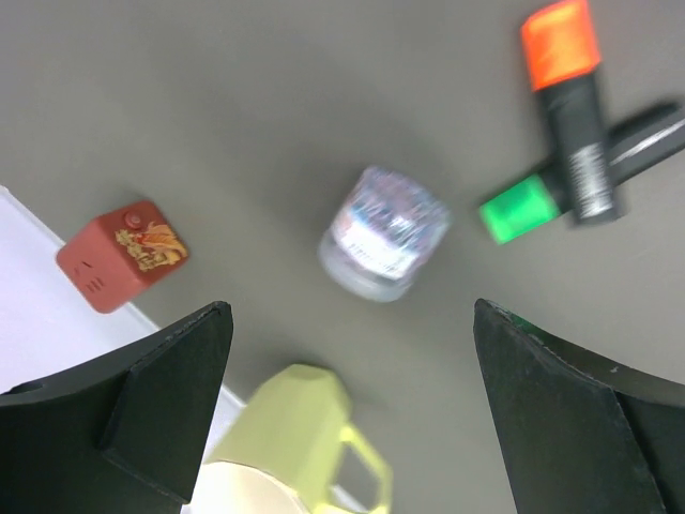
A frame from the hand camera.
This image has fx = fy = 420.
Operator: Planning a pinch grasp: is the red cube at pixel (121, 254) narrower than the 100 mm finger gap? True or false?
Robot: true
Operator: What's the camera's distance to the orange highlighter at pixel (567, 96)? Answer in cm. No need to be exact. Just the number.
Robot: 20
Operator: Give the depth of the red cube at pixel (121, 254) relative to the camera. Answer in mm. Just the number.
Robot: 276
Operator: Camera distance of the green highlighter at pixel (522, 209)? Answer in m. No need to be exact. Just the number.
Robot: 0.23
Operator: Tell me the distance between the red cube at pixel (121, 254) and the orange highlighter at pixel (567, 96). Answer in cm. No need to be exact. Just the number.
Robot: 28
